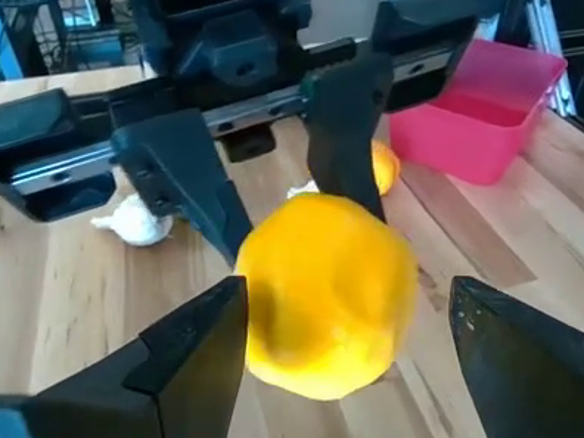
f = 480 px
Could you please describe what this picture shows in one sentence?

A rounded yellow-orange object is held between dark gripper fingers above a wooden surface, with a pink container, a white bulb-shaped item and another orange object behind it.

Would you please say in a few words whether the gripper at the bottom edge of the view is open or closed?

It is open.

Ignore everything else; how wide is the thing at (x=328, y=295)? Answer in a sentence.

The width across the thing at (x=328, y=295) works out to 4.5 cm.

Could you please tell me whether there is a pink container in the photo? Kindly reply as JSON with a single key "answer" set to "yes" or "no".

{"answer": "yes"}

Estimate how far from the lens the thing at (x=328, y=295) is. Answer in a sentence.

The depth of the thing at (x=328, y=295) is 10.9 cm.

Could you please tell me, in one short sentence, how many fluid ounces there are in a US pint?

There are 16 US fluid ounces in a US pint.

